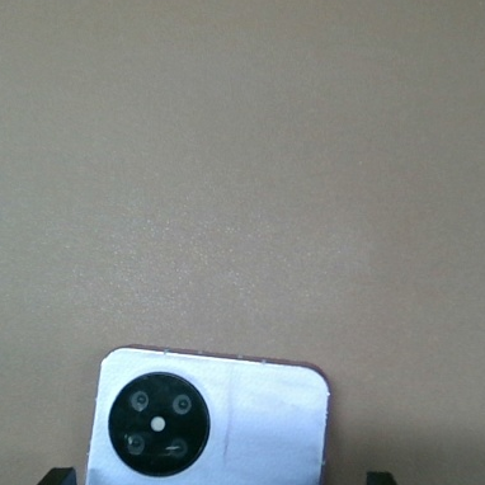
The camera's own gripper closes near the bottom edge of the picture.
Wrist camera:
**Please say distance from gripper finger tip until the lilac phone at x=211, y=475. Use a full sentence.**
From the fingertips, the distance to the lilac phone at x=211, y=475 comes to 1.0 cm.

